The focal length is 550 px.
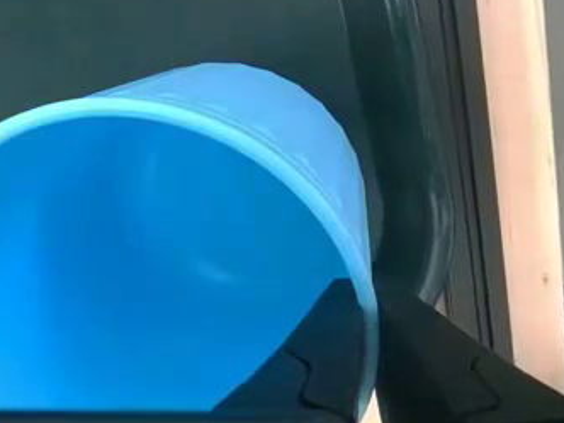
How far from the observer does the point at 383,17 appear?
183 millimetres

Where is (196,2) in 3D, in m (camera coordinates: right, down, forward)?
(-0.030, -0.073, 0.193)

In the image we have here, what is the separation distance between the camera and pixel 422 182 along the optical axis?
19.9cm

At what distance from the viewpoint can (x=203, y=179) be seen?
0.17 m

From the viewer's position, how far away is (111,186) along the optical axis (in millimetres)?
155

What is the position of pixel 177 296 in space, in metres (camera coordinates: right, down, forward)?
(-0.030, 0.025, 0.163)

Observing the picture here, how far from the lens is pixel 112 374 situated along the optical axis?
136 millimetres

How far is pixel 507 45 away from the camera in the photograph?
7.09 inches

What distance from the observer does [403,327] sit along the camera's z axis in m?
0.08

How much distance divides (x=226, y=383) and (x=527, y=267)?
4.99 inches

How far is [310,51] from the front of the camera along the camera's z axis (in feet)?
0.64

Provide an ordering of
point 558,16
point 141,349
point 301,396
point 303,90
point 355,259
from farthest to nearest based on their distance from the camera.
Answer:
point 558,16 > point 303,90 > point 141,349 > point 355,259 > point 301,396

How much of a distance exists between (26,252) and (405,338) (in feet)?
0.30

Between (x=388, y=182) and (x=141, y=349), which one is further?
(x=388, y=182)

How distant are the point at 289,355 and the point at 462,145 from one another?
14.1cm

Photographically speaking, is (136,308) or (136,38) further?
(136,38)

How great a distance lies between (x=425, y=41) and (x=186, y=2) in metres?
0.08

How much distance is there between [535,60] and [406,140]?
0.05 m

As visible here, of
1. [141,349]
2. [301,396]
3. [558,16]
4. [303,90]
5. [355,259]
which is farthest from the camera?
[558,16]

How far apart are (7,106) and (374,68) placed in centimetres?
13.6

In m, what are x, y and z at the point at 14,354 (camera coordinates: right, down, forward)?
(-0.057, 0.030, 0.121)

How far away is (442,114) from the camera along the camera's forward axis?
0.19m

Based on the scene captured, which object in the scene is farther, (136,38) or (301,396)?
(136,38)
